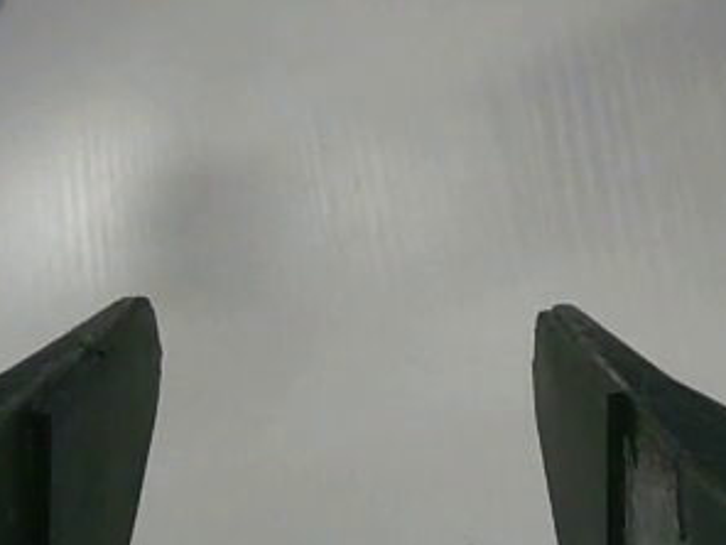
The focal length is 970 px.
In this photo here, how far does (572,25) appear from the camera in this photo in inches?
11.56

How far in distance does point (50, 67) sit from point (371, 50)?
125 millimetres

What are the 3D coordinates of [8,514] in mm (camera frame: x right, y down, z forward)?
(-34, 23, 95)

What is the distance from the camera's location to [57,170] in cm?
34.7

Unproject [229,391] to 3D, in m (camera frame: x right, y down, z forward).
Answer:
(-0.043, 0.038, 0.317)

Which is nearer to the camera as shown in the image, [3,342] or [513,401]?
[513,401]

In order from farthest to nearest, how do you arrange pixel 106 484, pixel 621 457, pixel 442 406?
pixel 442 406 → pixel 106 484 → pixel 621 457

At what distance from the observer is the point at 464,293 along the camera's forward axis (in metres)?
0.296

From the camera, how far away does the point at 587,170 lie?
288 mm

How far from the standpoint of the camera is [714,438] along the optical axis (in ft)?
0.296

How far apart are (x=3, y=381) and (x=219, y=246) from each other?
21.2 centimetres

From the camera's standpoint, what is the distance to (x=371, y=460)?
0.300 meters

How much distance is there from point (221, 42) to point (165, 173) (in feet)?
0.161

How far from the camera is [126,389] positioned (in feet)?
0.447

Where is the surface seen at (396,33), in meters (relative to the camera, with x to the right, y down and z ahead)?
(0.011, -0.078, 0.311)

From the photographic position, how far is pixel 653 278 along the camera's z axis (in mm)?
279

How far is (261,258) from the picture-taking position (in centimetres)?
31.8

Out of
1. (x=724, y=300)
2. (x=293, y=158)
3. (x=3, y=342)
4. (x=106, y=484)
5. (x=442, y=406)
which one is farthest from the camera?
(x=3, y=342)

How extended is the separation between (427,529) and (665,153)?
0.432 ft

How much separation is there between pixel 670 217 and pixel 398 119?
0.296 ft

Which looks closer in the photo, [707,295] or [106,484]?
[106,484]

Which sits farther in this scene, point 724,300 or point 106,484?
point 724,300
